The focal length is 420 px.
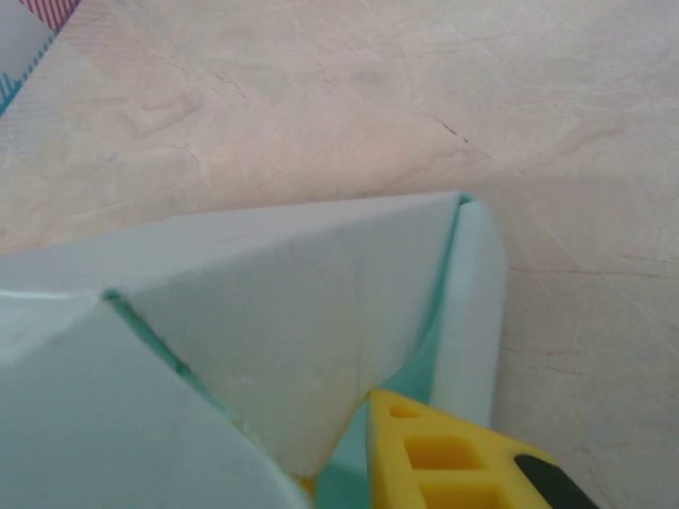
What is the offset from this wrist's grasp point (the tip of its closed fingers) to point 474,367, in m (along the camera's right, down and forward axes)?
(0.042, 0.000, 0.037)

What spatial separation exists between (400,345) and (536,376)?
0.209 ft

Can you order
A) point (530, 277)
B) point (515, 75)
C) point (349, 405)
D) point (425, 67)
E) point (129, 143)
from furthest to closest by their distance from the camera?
point (129, 143) > point (425, 67) > point (515, 75) > point (530, 277) > point (349, 405)

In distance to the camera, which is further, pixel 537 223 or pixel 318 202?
pixel 318 202

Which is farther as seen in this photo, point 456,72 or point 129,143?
point 129,143

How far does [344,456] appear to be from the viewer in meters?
0.142

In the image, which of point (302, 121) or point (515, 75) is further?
point (302, 121)

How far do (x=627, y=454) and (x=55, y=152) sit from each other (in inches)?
17.58

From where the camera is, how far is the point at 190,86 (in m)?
0.318

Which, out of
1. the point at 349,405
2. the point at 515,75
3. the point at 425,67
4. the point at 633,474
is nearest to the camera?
the point at 349,405

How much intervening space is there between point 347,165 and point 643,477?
0.559 feet

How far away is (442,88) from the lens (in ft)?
0.698

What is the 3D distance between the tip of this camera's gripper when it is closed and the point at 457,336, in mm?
51

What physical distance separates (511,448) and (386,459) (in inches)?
0.78

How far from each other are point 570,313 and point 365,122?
0.139 m

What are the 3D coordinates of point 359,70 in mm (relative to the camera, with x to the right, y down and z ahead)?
(14, -110, 245)

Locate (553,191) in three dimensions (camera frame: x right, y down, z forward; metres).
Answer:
(0.088, -0.026, 0.167)

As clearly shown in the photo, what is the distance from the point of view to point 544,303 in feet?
0.496

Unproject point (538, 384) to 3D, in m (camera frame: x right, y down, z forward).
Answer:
(0.070, 0.044, 0.142)

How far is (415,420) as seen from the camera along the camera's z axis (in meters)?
0.075

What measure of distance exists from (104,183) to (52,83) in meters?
0.222

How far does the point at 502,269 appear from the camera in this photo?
0.154m

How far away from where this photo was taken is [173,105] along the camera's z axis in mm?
318

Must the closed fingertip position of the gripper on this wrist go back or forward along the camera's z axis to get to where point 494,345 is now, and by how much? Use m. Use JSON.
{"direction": "forward", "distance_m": 0.048}

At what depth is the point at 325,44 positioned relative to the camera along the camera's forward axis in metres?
0.269

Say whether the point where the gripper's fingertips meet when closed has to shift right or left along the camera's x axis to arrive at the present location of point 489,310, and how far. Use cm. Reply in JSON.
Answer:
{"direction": "right", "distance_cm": 5.1}

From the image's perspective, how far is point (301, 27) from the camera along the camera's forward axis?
28.8 centimetres
